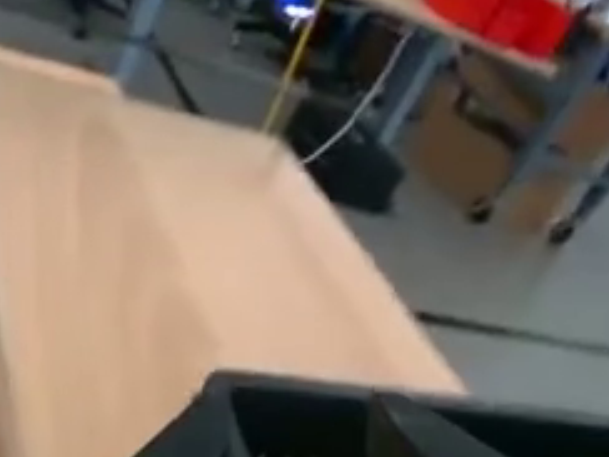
Which would the camera see as farther away: the surface at [123, 221] or the surface at [525, 3]?
the surface at [525, 3]
Give me the range from the camera to the surface at [537, 243]. (Unit: meters) A rough figure will do.
4.0 meters
How far back from the lens is the surface at [188, 6] (meters)? A rough figure will do.
4.1 meters
The surface at [512, 255] — depth (meters)? A rough figure will do.
3.7 meters
What's the distance from my viewpoint to the surface at [590, 243] (meters)? A rough figure will do.
4.4 meters
What's the depth of the surface at [460, 73] in this frame (meters)? A rough figure will do.
3.7 meters
Tell me the distance between the surface at [460, 73] and the surface at [123, 221]. (Unit: meters) A rough figure will do.
3.6 meters
